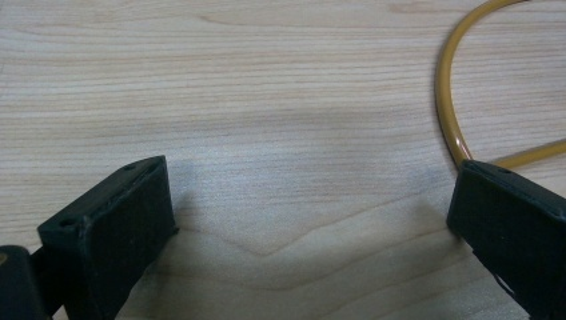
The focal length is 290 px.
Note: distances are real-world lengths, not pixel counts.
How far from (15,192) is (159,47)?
3.16 inches

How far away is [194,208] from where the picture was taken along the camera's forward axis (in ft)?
0.33

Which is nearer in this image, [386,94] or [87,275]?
[87,275]

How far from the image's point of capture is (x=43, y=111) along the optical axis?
117 mm

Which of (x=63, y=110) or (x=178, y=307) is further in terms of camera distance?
(x=63, y=110)

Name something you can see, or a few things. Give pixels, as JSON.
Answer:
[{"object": "yellow ring", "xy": [445, 100]}]

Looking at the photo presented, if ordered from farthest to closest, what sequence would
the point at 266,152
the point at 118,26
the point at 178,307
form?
the point at 118,26 > the point at 266,152 > the point at 178,307

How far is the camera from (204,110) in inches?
4.66

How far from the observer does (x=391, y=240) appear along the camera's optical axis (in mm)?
99

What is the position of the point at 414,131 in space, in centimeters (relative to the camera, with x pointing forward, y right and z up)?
(11.6, 5.4, 1.1)

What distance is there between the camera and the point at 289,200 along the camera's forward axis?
104 millimetres

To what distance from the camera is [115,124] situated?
0.12 metres

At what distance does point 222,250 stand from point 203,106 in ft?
0.19

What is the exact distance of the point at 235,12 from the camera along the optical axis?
142 mm

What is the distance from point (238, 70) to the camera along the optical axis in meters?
0.13

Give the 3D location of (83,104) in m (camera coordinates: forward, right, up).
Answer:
(0.118, -0.082, 0.023)

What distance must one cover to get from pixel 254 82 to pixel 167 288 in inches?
3.35
